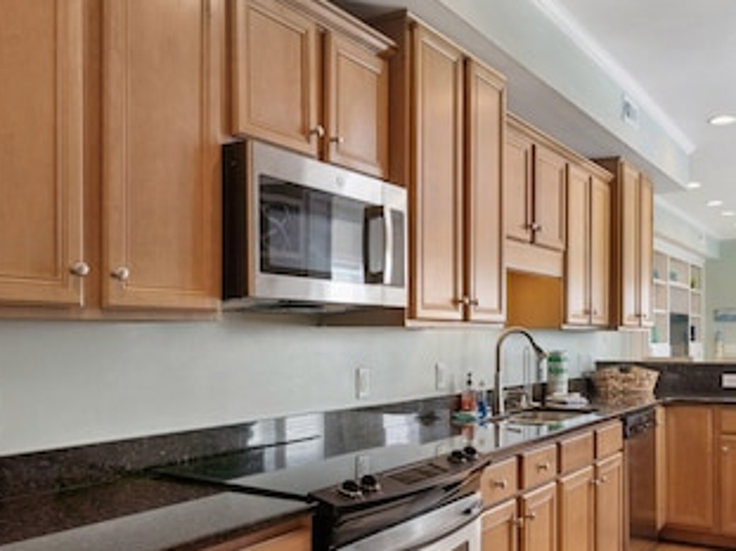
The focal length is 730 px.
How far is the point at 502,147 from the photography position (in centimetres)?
326

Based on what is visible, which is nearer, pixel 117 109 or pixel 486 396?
pixel 117 109

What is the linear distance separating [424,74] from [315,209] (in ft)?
2.72

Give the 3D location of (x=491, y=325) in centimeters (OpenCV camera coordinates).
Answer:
(53, 22, 308)

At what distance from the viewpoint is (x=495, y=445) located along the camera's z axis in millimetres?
2532

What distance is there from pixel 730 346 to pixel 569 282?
7301mm

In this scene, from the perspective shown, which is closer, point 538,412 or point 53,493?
point 53,493

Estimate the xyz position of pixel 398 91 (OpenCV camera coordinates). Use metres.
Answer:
(0.11, -0.65, 2.65)

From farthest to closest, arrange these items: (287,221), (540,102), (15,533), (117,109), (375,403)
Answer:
1. (540,102)
2. (375,403)
3. (287,221)
4. (117,109)
5. (15,533)

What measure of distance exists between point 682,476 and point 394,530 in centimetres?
319

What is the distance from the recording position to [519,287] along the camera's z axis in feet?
13.7

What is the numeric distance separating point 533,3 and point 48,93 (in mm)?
2260

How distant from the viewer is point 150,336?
7.06 ft

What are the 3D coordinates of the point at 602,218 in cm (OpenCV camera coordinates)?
(145, -34, 451)

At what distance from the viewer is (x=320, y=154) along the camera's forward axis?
2.32 metres

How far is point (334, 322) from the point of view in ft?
8.99

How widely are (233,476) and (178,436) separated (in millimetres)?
289

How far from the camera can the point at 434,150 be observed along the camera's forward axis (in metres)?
2.76

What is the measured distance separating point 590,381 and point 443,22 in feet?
9.56

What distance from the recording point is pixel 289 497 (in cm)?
173

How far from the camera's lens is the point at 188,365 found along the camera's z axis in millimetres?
2249

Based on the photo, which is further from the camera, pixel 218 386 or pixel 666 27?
pixel 666 27

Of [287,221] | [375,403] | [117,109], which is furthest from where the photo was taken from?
[375,403]
